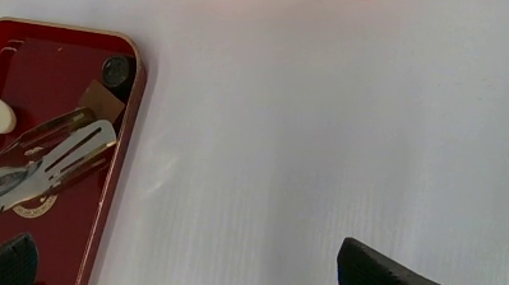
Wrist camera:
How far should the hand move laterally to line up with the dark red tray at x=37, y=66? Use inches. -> Something like 4.9in left.
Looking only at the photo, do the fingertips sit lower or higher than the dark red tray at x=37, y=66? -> In the photo, the fingertips appear lower than the dark red tray at x=37, y=66.
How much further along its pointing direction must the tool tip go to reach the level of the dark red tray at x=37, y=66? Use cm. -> 24.9cm from the fingertips.
